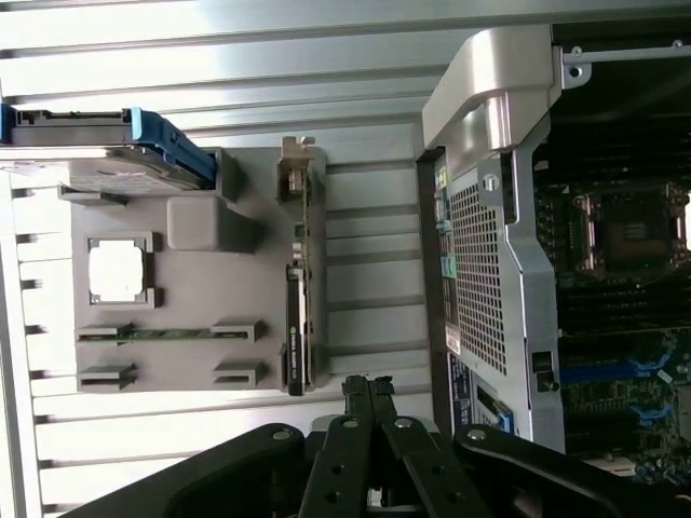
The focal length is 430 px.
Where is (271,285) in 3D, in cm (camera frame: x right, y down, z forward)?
(-6.3, 1.8, 36.7)

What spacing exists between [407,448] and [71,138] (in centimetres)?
22.1

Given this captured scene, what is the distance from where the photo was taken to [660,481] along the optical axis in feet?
1.189

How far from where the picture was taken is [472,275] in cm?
27.8

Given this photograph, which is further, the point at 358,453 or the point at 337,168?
the point at 337,168

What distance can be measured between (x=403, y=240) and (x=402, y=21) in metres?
0.192

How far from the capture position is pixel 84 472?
0.375m

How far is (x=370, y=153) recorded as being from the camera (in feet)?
1.215

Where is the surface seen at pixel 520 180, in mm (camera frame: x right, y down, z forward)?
(91, -43, 219)

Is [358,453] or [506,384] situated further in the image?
[506,384]

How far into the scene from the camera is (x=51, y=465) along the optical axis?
375 millimetres

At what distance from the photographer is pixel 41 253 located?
368 mm

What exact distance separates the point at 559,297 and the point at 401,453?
310 millimetres

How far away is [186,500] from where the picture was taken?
0.078 metres

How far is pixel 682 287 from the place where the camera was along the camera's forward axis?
356 mm

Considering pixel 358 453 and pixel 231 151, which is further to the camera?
pixel 231 151

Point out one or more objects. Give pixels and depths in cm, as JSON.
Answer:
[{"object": "gpu", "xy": [297, 324], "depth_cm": 29.1}, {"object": "holder", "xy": [194, 291], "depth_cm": 36.5}]

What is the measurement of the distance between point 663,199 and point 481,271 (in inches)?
8.49
